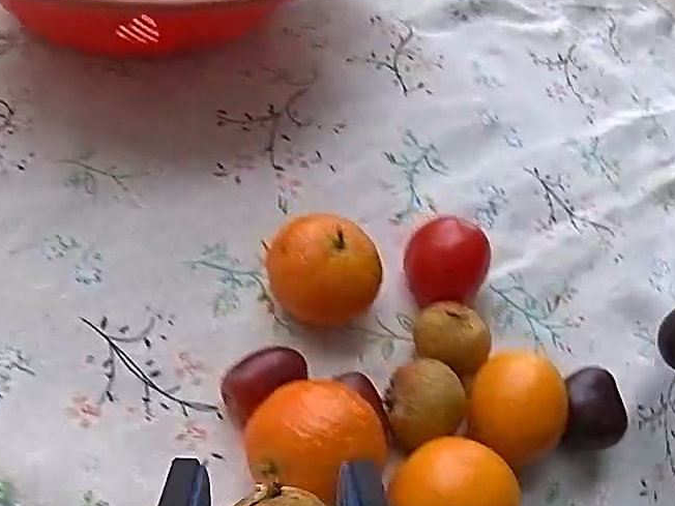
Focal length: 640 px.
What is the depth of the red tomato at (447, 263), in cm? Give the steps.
Real span ≈ 3.0 cm
Edge pixels: (447, 216), (447, 300)
Apparent span = 300 - 216 = 84 px
Depth = focal length · real span / apparent span = 640 · 3.0 / 84 = 22.9 cm
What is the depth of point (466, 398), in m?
0.198
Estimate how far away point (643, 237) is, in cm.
27.7
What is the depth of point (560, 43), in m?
0.341
